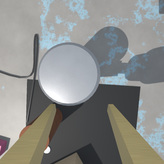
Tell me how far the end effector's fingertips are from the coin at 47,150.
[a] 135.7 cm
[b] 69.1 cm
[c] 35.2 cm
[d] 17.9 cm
[d] 17.9 cm

